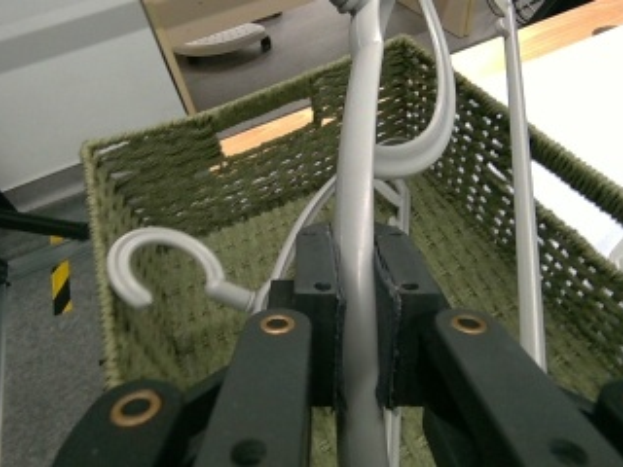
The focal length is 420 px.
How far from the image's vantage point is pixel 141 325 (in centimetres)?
24.0

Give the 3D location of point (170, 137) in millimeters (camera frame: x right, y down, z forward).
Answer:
(-103, -71, 308)

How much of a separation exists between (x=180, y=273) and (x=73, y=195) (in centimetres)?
122.8

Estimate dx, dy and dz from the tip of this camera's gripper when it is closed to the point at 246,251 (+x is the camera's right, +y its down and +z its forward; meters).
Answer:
(-0.063, 0.008, 0.240)

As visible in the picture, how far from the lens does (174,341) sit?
0.306 metres

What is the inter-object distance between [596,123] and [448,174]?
189mm

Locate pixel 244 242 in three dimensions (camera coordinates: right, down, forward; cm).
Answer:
(-5.7, 0.7, 36.1)

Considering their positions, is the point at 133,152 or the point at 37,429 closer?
the point at 133,152

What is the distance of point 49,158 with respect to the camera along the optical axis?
4.255 ft

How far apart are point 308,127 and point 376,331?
11.34 inches

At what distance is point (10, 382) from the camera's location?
3.179 ft

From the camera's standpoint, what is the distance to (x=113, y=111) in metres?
1.306

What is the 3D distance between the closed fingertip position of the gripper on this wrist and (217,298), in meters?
0.142

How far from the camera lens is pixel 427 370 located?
77mm

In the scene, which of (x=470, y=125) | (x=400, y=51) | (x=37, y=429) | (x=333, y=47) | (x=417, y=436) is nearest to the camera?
(x=417, y=436)

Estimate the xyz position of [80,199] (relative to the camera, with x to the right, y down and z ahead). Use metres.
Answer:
(-0.746, -0.110, 1.350)

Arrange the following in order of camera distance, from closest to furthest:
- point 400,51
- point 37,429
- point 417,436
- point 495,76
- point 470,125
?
point 417,436
point 470,125
point 400,51
point 495,76
point 37,429

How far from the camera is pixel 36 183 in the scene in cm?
131.1

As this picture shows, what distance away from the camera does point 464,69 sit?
53.3 cm

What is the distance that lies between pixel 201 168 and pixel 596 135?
1.212ft

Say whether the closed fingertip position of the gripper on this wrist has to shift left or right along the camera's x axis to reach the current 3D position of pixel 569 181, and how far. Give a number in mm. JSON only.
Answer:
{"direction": "right", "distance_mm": 132}

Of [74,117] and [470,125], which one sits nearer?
[470,125]

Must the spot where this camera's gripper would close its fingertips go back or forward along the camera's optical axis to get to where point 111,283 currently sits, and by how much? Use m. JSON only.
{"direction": "forward", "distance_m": 0.092}

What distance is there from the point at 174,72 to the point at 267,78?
1.501ft

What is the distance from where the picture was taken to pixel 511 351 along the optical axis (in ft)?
0.218

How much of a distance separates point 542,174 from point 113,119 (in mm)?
1291

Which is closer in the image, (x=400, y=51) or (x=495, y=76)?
(x=400, y=51)
